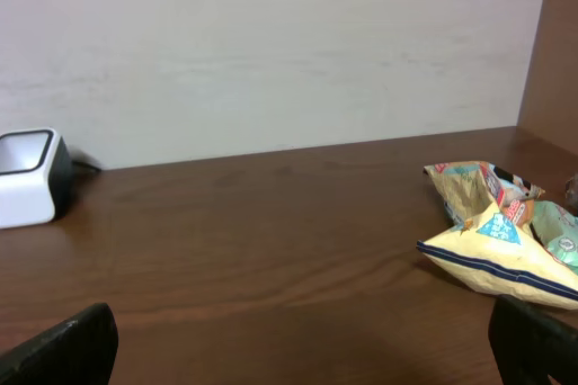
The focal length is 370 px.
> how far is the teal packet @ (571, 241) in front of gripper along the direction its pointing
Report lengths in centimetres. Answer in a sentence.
The remaining forward travel before the fingers are even with the teal packet @ (571, 241) is 20 centimeters.
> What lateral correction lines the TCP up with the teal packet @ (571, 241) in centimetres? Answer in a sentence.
For the fingers to line up with the teal packet @ (571, 241), the hand should shift 24 centimeters right.
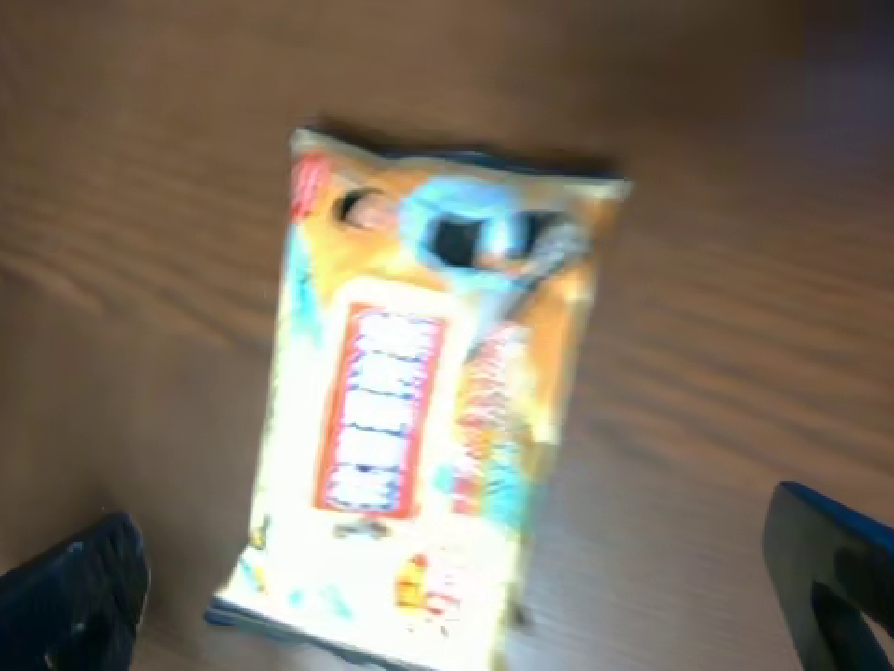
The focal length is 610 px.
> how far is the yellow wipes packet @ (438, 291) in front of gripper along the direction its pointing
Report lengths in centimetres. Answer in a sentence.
The remaining forward travel before the fingers are even with the yellow wipes packet @ (438, 291) is 14 centimeters.
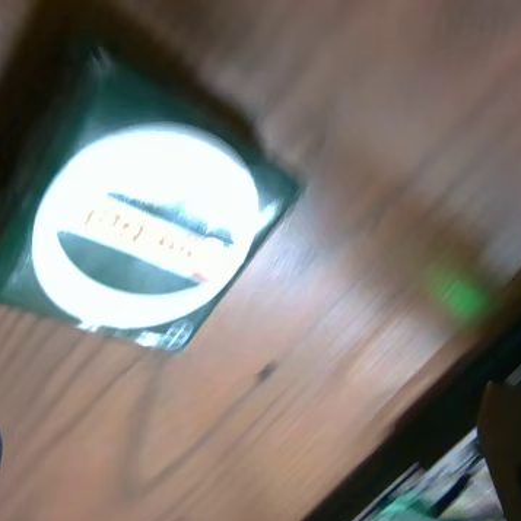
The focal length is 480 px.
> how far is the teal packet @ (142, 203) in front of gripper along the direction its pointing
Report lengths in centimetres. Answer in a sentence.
The remaining forward travel before the fingers are even with the teal packet @ (142, 203) is 3 centimeters.
